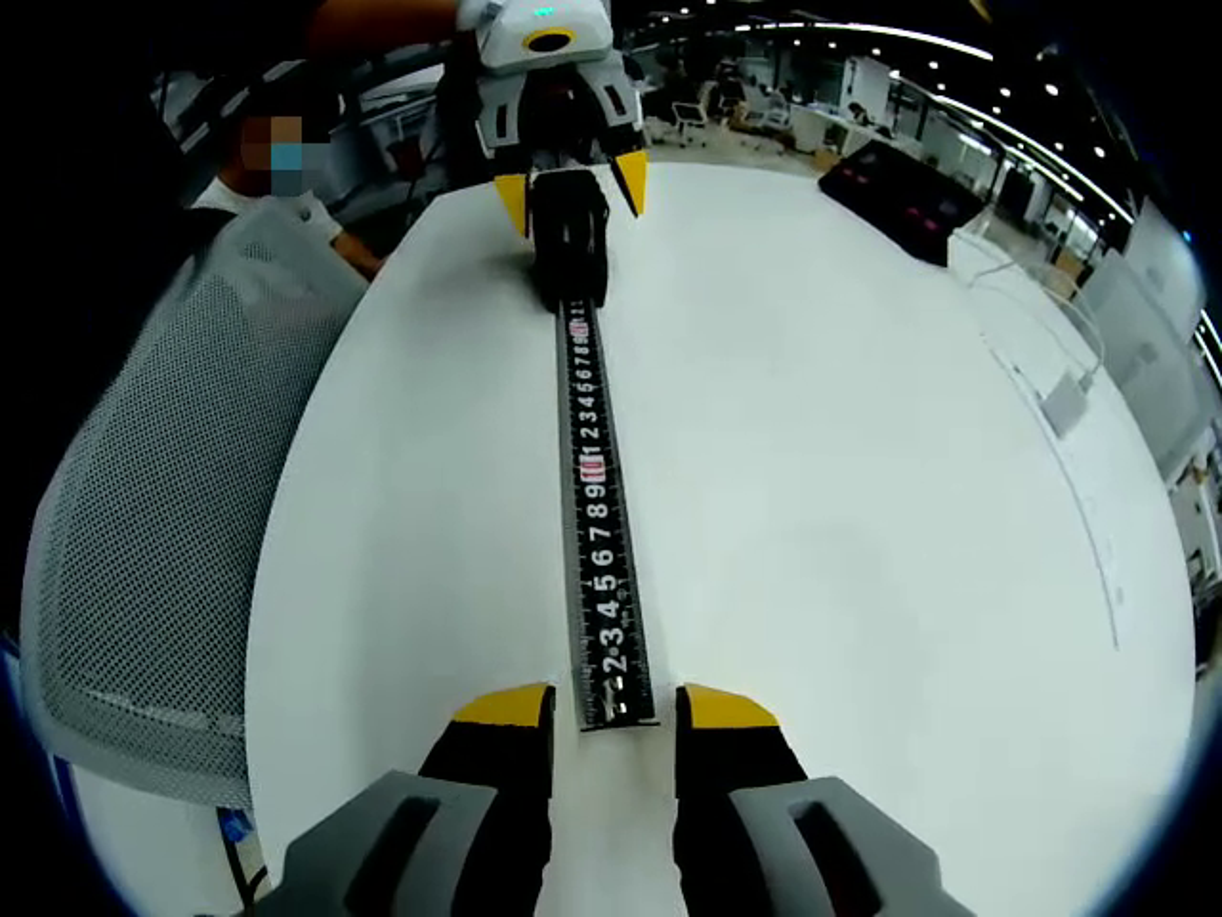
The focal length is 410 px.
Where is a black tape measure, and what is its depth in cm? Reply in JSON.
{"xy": [604, 600], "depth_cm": 14.3}
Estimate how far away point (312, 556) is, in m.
0.166
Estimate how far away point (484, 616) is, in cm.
15.2
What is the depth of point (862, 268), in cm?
27.5
